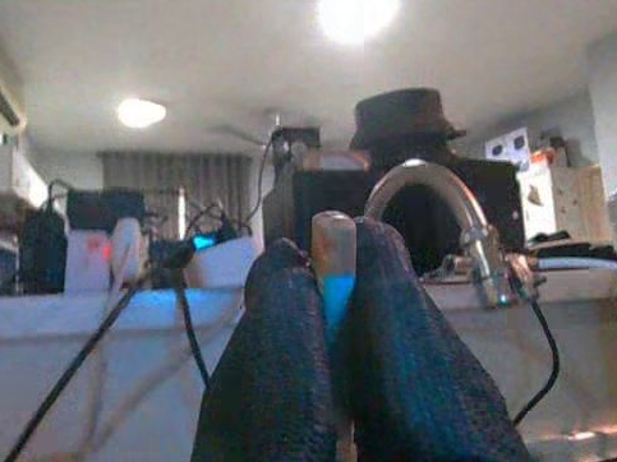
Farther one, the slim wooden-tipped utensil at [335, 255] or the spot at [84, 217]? spot at [84, 217]
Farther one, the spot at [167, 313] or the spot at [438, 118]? spot at [438, 118]
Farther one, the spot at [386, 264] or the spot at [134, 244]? spot at [134, 244]
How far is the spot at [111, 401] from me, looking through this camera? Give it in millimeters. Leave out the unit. 442
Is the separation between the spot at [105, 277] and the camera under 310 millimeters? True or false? false
